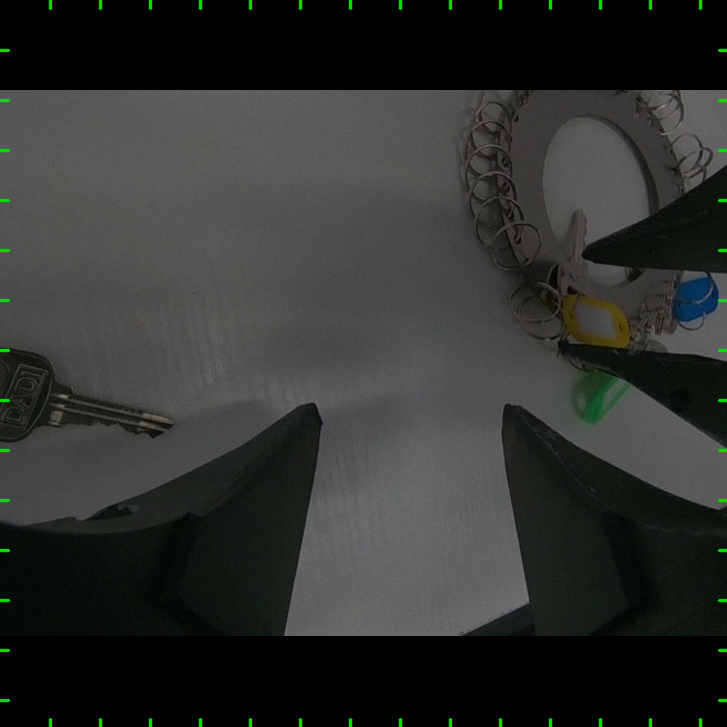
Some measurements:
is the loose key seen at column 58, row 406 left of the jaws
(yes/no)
yes
